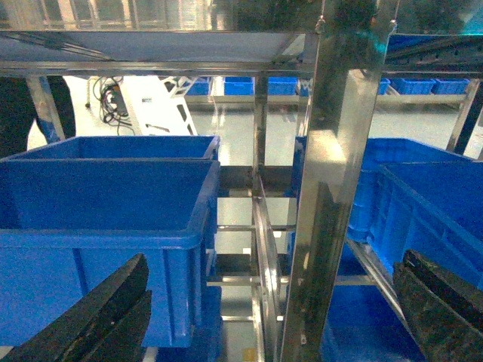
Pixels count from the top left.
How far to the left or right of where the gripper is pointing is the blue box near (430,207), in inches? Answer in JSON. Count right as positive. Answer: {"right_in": 9.3}
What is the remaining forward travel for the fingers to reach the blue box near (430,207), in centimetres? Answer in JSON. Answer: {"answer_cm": 26.5}
